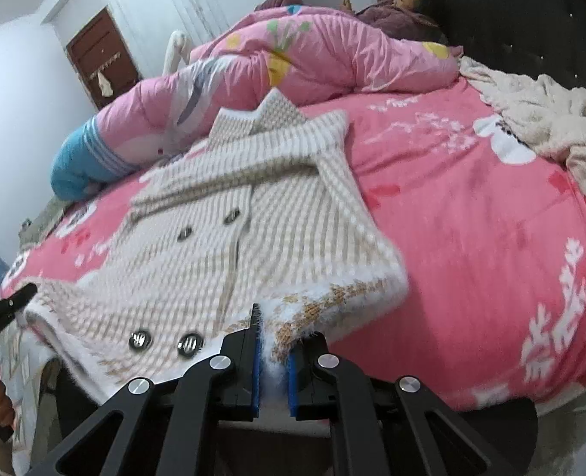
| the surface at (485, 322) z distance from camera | 0.175 metres. |
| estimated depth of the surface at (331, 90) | 0.685 metres. |
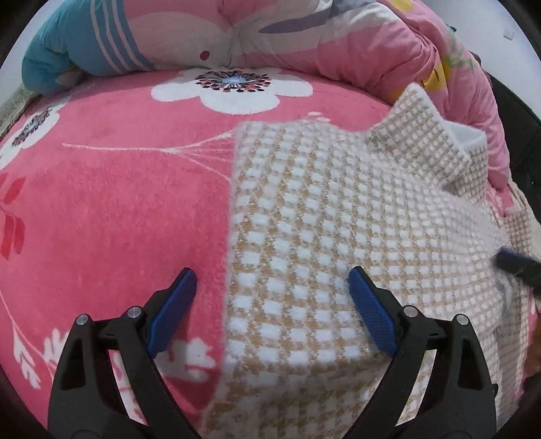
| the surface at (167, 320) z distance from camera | 0.072 metres. |
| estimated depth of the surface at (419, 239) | 0.134 metres. |
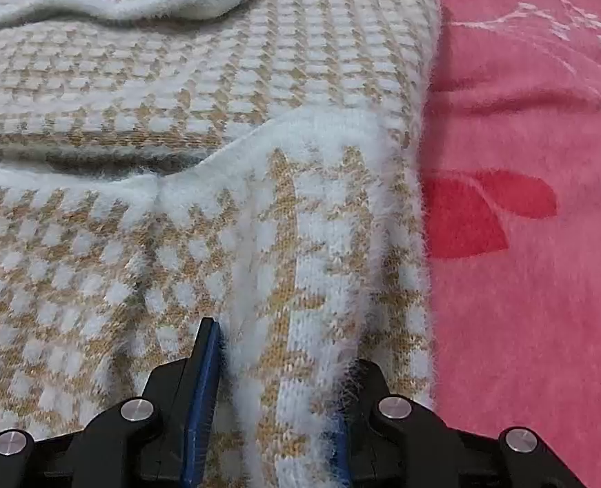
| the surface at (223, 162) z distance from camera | 0.133 metres. |
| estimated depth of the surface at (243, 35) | 0.176 metres. |
